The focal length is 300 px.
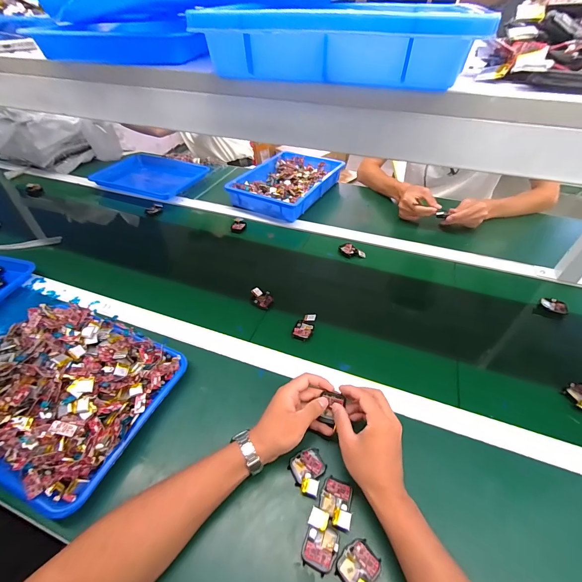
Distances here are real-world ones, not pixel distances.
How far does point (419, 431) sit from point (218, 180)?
0.972 meters

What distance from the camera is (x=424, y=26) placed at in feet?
0.647

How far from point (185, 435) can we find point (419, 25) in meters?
0.525

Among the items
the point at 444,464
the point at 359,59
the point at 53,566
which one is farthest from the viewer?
the point at 444,464

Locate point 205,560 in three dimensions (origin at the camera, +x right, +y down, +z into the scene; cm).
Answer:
(-9.8, 30.8, 34.8)

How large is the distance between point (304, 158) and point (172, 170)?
0.531m

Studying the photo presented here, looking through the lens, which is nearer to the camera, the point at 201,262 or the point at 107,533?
the point at 107,533

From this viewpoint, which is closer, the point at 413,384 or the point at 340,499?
the point at 340,499

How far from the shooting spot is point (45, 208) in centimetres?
121.7

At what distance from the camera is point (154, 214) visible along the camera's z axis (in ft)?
2.932

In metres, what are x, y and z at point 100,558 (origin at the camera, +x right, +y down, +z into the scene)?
(-0.188, 0.264, 0.300)

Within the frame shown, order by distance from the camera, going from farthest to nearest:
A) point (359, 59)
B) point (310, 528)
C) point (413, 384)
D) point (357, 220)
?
point (357, 220)
point (413, 384)
point (310, 528)
point (359, 59)

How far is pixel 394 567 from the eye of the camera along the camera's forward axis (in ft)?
1.128

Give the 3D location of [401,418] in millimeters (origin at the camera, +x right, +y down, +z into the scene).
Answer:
(171, 197, 471)

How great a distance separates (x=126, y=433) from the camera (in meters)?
0.422

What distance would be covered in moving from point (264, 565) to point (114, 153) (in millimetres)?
1317

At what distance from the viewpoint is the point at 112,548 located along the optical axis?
307 mm

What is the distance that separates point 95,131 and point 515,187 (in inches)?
55.28

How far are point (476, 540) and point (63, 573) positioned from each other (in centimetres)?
44.9

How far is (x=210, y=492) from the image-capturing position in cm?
35.9

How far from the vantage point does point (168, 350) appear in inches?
20.03

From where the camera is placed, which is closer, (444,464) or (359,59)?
(359,59)

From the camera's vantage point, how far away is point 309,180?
3.279 ft
